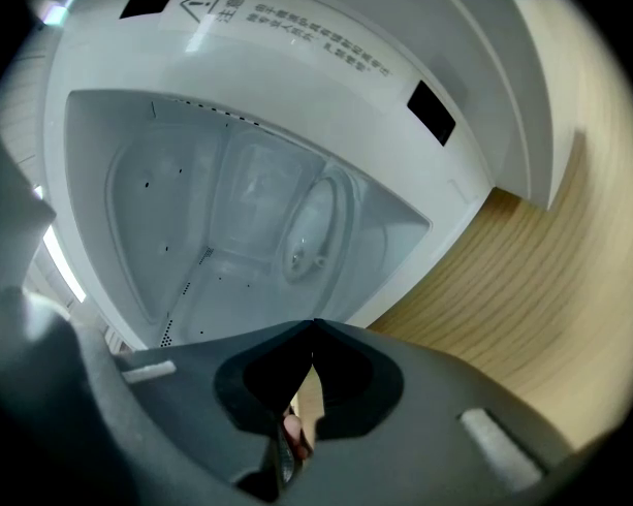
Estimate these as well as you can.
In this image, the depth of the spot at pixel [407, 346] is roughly 69 mm.
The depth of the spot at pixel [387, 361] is 58 mm.
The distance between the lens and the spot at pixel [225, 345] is 64 mm.
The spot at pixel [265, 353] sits 63 mm from the camera.
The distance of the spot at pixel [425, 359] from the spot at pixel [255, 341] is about 83 mm.
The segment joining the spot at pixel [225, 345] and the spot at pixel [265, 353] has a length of 22 mm.
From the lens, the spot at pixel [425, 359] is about 56 mm away.
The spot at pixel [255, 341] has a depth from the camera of 72 mm.
